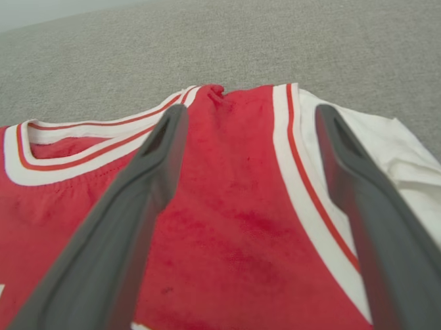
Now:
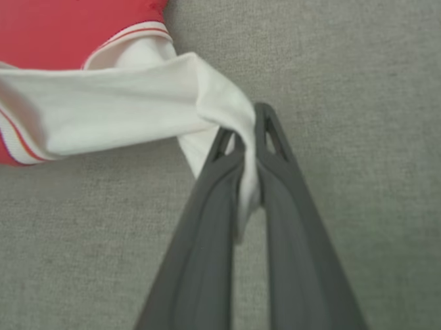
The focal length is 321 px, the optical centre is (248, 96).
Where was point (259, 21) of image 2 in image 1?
[259, 79]
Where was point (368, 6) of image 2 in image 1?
[345, 70]
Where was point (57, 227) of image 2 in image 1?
hidden
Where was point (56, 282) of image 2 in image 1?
hidden
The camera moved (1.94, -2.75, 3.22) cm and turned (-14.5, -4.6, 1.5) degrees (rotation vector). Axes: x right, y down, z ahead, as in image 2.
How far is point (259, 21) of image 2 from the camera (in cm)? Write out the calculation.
Match in image 1: (259, 79)
Lens distortion: small
Corrected for the turn = (259, 79) rotated by (14.5, 4.6, -1.5) degrees = (285, -6)
Parallax in y = -6 − 21 = -27 px
Pixels from centre = -6 − 96 = -102 px
Depth = (focal length × move down − pixels from centre × move ahead) ÷ parallax = (321 × (-2.75) − (-102) × 3.22) ÷ (-27) = (-882.75 − (-328.44)) ÷ (-27) = -554.31 ÷ (-27) = 20.5 cm
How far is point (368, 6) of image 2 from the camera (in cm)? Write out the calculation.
Match in image 1: (345, 70)
Lens distortion: small
Corrected for the turn = (345, 70) rotated by (14.5, 4.6, -1.5) degrees = (379, -21)
Parallax in y = -21 − 6 = -27 px
Pixels from centre = -21 − 96 = -117 px
Depth = (focal length × move down − pixels from centre × move ahead) ÷ parallax = (321 × (-2.75) − (-117) × 3.22) ÷ (-27) = (-882.75 − (-376.74)) ÷ (-27) = -506.01 ÷ (-27) = 18.7 cm
